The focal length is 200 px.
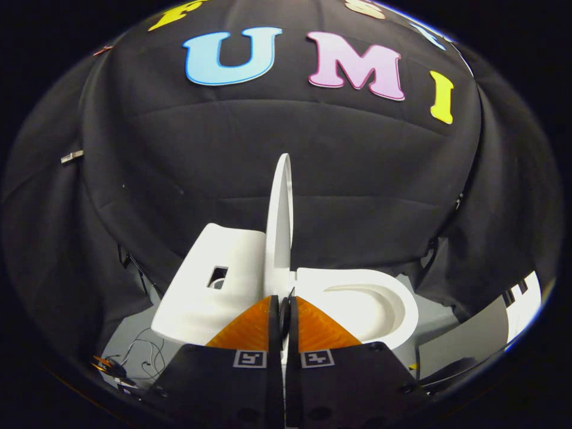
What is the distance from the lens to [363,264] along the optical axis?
39.06 inches

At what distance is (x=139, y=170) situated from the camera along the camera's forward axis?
1.938 feet

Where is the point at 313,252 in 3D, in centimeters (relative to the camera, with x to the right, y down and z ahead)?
(12.8, 20.4, 89.8)

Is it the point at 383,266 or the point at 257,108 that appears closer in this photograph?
the point at 257,108

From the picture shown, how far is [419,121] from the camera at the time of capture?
0.551m

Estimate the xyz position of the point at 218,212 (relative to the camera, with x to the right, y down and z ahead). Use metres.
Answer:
(-0.263, -0.011, 0.736)

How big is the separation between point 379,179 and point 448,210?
0.562m

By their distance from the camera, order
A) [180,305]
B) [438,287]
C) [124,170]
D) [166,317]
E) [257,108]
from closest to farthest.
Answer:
[166,317]
[180,305]
[257,108]
[124,170]
[438,287]

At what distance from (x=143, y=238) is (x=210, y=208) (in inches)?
16.94

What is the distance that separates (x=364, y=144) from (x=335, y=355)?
0.711 m

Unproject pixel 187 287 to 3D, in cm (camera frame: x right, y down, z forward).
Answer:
(-19.8, 16.7, 33.3)

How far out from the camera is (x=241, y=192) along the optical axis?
69.5cm

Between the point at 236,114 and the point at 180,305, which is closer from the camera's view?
the point at 180,305

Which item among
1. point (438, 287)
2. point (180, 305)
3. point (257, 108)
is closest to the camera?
point (180, 305)

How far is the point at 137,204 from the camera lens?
676mm

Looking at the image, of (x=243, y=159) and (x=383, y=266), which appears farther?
(x=383, y=266)

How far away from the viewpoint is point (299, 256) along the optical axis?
90.5 cm

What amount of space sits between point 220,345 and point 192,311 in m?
0.286

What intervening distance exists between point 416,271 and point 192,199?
4.659 feet

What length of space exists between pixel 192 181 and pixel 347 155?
1.868ft

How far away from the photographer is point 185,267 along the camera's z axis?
380 millimetres

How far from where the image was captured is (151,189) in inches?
25.48

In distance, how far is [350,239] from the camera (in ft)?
2.847
